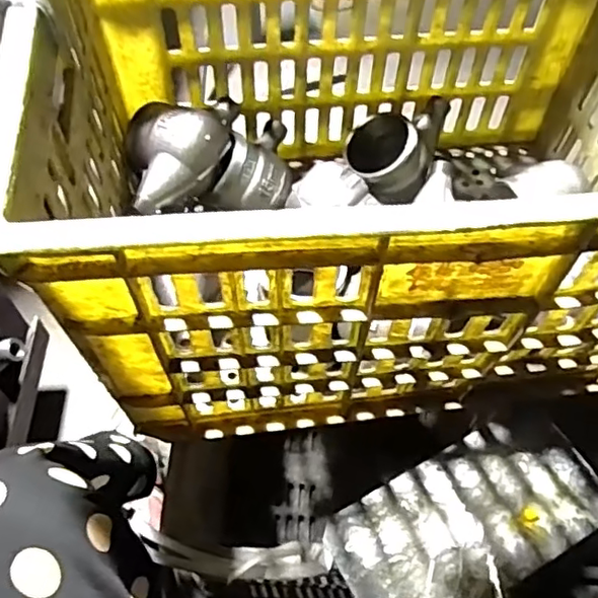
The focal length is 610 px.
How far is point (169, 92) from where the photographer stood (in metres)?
0.628

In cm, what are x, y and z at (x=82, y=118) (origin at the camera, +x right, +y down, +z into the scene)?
(-16.0, -13.3, 45.9)

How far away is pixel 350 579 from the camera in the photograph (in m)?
0.492

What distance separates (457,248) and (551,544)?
0.318 m

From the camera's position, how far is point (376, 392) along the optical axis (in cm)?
54.6

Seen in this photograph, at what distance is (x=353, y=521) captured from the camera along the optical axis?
1.718 feet

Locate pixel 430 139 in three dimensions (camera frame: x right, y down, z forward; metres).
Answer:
(0.139, -0.169, 0.653)

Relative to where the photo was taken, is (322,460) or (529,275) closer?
(529,275)

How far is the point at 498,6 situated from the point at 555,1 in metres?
0.057

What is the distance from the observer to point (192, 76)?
0.632 m

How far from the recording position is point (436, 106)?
0.665 m

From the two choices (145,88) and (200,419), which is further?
(145,88)

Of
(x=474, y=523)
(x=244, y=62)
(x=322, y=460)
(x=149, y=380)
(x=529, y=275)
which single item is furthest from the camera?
(x=322, y=460)

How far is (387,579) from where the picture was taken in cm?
49.3

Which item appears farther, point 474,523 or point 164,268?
point 474,523

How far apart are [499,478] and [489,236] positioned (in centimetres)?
29.5

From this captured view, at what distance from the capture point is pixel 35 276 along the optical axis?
0.312 m

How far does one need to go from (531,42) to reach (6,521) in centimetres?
62.6

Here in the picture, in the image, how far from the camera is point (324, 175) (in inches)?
23.51

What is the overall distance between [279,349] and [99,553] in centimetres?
17.0

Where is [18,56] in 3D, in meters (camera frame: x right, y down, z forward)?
(-0.159, -0.138, 0.354)

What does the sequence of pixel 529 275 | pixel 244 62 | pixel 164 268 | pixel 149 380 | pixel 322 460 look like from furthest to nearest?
pixel 322 460 > pixel 244 62 > pixel 149 380 > pixel 529 275 > pixel 164 268

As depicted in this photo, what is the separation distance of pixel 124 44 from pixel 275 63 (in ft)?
0.475
